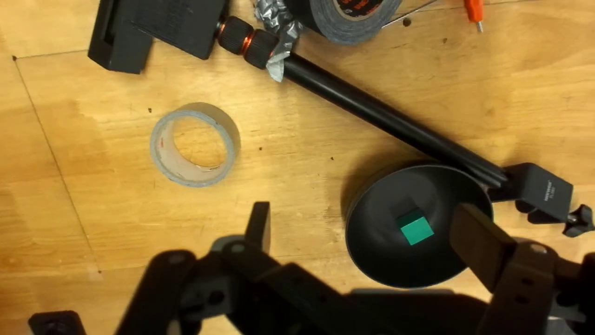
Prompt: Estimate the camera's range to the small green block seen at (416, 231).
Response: 44.2 cm, roughly.

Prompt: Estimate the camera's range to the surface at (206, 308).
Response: 11.4 cm, roughly.

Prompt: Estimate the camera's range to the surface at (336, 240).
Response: 48.5 cm, roughly.

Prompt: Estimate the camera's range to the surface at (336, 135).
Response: 42.8 cm, roughly.

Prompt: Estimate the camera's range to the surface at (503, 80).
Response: 40.1 cm, roughly.

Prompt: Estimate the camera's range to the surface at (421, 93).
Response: 40.8 cm, roughly.

